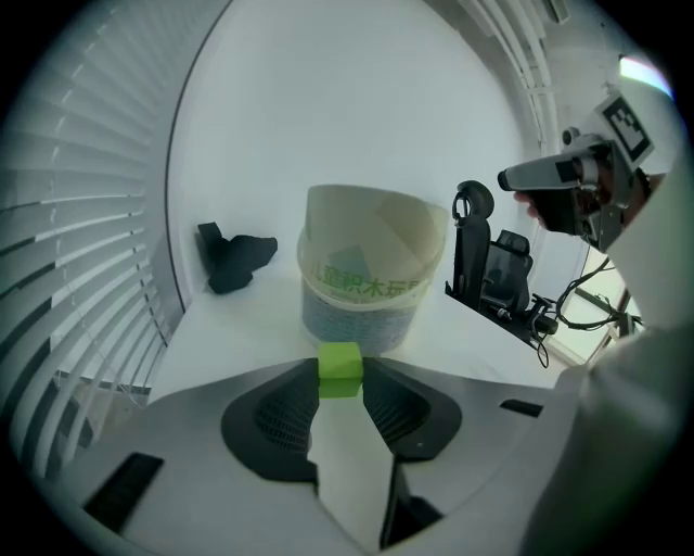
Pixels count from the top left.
[request] Depth-wise, the point at (400, 318) or the point at (201, 228): which comes first?
[reply] The point at (400, 318).
[request] Depth-wise, the point at (291, 199) or the container @ (363, 299): which comes first?
[reply] The container @ (363, 299).
[request] Depth-wise, the point at (470, 336) or the point at (216, 210): which comes first?
[reply] The point at (470, 336).
